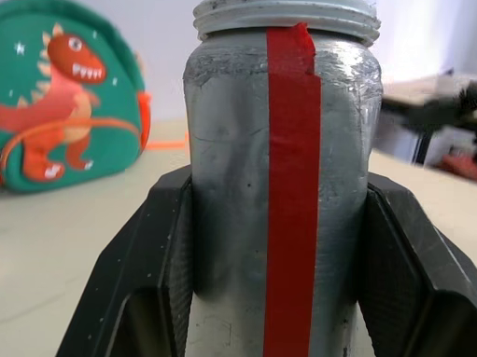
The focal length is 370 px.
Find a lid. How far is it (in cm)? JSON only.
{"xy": [334, 11], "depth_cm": 7.0}
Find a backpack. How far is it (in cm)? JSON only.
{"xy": [52, 106], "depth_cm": 49.4}
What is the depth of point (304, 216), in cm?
7.0
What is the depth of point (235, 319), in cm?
7.7
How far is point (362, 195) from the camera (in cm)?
7.6
